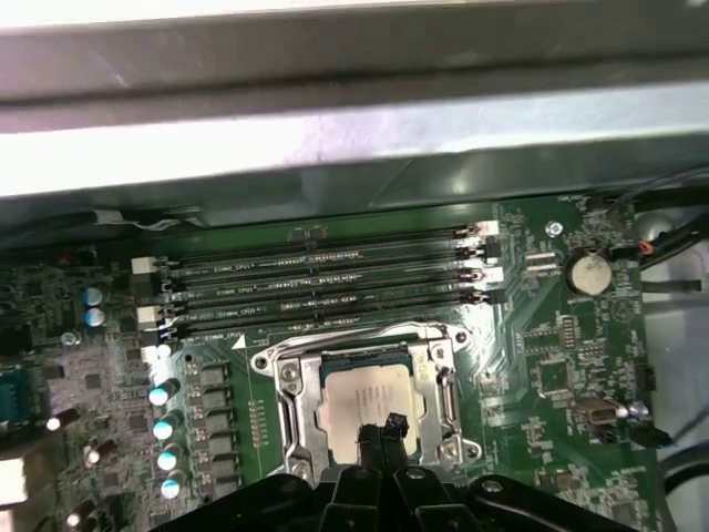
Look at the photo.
the depth at the point at (124, 272)?
7.8 inches from the camera.
Estimate the real-world distance between the cpu @ (371, 401) and the case wall @ (355, 133).
Just about 6.4 inches.
At what distance from the camera does the case wall @ (355, 133) appear?
2.2 inches from the camera.
Which is the far one, the cpu @ (371, 401) or the point at (17, 131)?
The cpu @ (371, 401) is further away.
How far into the scene is the point at (127, 419), counting from the camera?
Roughly 7.8 inches from the viewpoint.
How far from the point at (260, 375) is the point at (346, 396)?
They're about 1.6 inches apart.
